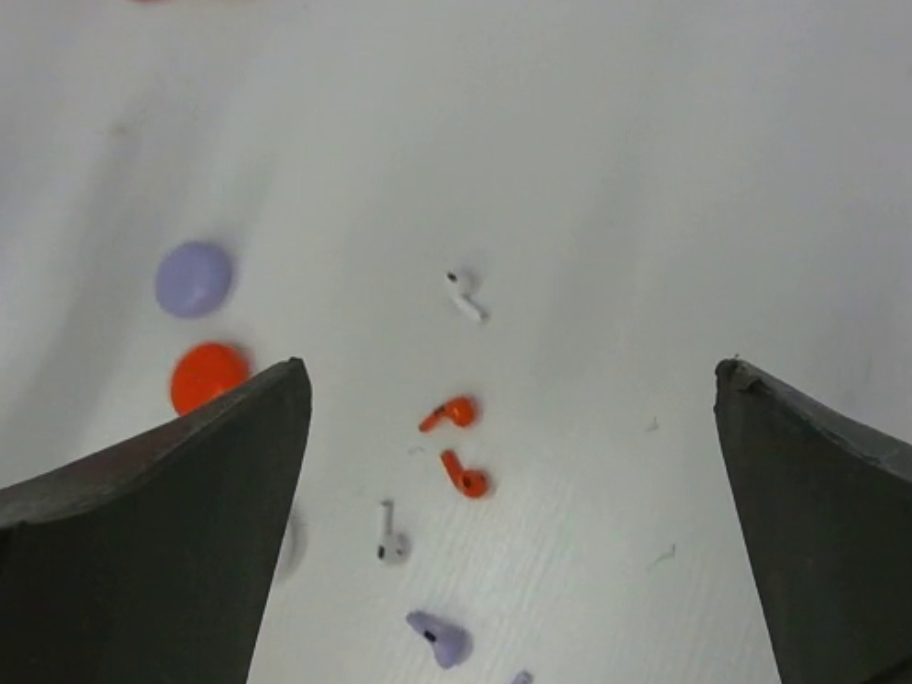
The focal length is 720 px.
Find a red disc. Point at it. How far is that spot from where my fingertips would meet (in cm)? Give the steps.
Where the fingertips would meet: at (511, 374), depth ≈ 14.9 cm
Red disc: at (212, 368), depth ≈ 41.9 cm
Forward = object depth - fingertip depth = 41.9 - 14.9 = 27.0 cm
Right of the fingertips ≈ -17.8 cm
Down from the fingertips ≈ 2.8 cm
Total distance = √(forward² + right² + down²) = √(27.0² + (-17.8)² + 2.8²) = 32.5 cm
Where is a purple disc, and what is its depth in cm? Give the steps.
Location: (195, 273)
Opposite edges: (193, 241), (193, 317)
Apparent span = 317 - 241 = 76 px
Real span ≈ 4.9 cm
Distance = focal length · real span / apparent span = 720 · 4.9 / 76 = 46.4 cm
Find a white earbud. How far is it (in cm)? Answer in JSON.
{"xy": [392, 548], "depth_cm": 36.6}
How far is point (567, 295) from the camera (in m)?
0.37
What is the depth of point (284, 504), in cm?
13.4
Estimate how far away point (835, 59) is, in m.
0.36
